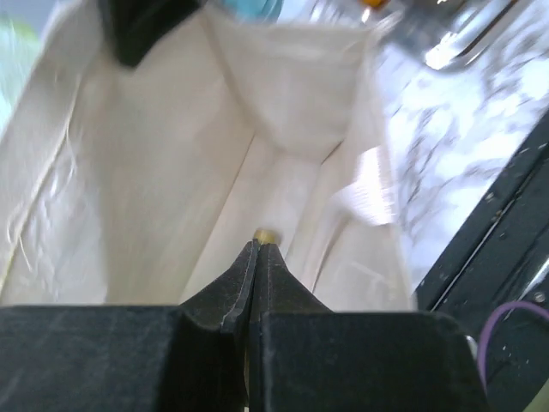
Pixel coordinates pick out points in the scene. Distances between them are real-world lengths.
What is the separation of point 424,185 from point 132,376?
44.2 cm

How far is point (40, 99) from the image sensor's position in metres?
0.194

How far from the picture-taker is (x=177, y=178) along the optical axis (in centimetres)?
35.5

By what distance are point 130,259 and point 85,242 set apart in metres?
0.072

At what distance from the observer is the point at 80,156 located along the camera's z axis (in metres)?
0.228

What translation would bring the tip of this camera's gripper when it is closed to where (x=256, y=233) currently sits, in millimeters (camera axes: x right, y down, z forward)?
(-21, 13, 314)

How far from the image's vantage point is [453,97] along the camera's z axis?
0.431 metres

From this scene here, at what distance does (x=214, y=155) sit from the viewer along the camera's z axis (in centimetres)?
40.5

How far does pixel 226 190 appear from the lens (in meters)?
0.470

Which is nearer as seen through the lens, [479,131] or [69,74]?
[69,74]

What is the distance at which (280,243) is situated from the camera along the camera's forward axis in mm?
456

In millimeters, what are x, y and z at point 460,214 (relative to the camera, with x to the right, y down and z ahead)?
(223, 5, 406)

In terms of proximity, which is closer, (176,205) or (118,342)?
(118,342)

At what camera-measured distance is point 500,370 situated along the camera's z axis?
367 millimetres

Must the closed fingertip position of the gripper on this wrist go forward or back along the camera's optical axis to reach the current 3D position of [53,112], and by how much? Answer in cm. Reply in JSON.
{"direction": "forward", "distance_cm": 5.3}

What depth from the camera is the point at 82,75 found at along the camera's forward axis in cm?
21.1

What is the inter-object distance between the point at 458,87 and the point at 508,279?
0.807 feet

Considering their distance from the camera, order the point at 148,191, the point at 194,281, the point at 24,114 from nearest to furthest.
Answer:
the point at 24,114 < the point at 148,191 < the point at 194,281

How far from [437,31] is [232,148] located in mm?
317

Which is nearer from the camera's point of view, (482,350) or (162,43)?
(162,43)

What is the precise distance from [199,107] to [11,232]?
0.647ft

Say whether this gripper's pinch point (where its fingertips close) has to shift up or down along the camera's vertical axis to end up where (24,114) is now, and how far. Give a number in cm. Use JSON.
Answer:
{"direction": "up", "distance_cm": 7.3}

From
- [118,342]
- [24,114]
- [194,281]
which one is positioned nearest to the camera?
[118,342]

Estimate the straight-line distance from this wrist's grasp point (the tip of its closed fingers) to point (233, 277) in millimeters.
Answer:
49

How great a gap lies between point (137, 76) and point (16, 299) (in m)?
0.175

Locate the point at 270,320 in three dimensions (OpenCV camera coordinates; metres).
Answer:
(-0.001, 0.011, 0.033)

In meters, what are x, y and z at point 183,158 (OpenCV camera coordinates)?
(-0.098, -0.054, 0.351)
